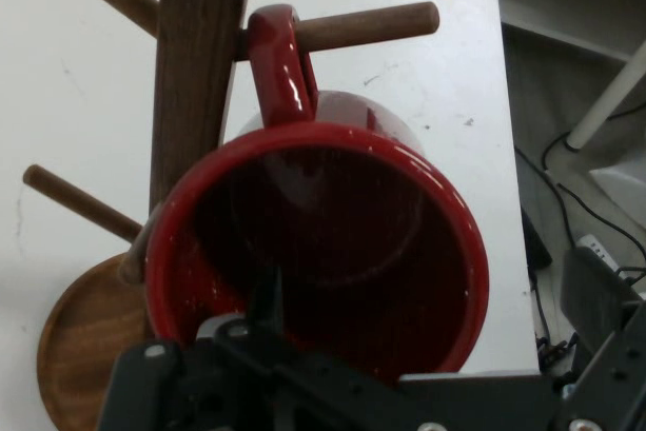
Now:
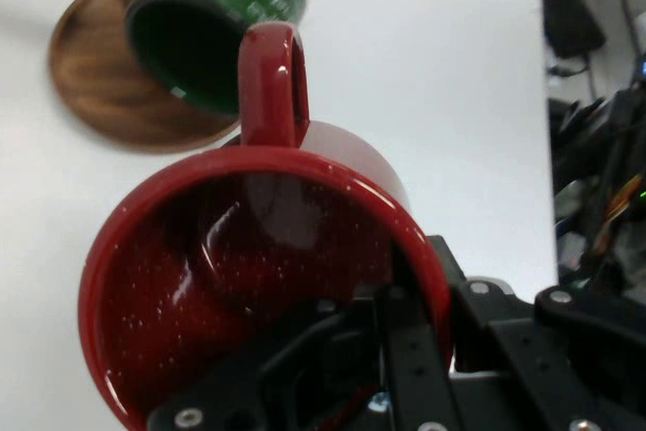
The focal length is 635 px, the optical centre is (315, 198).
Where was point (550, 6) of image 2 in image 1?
hidden
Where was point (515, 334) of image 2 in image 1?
on the gripper
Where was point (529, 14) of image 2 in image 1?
[518, 296]
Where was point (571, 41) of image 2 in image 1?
hidden
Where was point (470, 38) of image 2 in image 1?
hidden
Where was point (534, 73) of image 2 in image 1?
[528, 364]
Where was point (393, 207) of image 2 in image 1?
moved
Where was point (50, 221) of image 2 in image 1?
out of view
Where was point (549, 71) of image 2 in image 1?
hidden
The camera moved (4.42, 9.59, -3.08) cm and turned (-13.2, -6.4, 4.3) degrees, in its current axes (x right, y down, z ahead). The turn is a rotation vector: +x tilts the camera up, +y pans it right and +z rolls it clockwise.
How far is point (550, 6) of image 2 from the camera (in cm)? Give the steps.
Match in image 1: hidden, so can't triangulate
Depth by eye ≈ 117.2 cm
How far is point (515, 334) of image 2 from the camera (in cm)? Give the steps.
Match in image 1: it moves with the camera, so can't triangulate
Depth by eye ≈ 12.5 cm
